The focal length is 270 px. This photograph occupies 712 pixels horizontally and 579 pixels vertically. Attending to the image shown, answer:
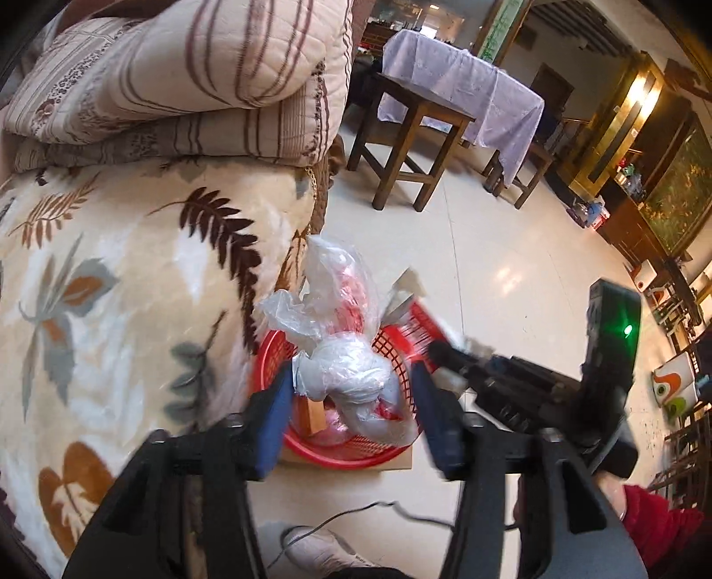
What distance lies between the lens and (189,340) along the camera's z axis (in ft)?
0.586

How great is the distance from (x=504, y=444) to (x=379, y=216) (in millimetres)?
1017

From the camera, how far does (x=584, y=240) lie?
1.924 meters

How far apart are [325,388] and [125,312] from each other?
0.593 ft

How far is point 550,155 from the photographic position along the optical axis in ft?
4.222

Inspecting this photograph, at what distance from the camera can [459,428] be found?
71mm

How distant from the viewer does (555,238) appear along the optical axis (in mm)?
1573

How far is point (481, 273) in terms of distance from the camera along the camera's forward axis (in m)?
1.003

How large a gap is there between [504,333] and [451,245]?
16.16 inches

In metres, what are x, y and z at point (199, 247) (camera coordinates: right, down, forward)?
(-0.138, -0.044, 0.213)

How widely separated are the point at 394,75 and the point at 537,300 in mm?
1358

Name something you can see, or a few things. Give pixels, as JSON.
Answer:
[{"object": "wooden stool", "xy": [413, 142]}, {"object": "crumpled clear plastic bag", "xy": [342, 352]}, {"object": "red mesh basket", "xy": [356, 450]}]

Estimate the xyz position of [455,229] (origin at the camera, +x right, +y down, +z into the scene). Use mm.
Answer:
(443, -296, 1127)

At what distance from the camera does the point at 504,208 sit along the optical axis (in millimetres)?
1496

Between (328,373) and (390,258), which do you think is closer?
(328,373)

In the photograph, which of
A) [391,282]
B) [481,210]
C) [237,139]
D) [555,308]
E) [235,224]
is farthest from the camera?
[481,210]

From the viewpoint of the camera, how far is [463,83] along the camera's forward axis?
3.491 feet

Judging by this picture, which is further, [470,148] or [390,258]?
[470,148]
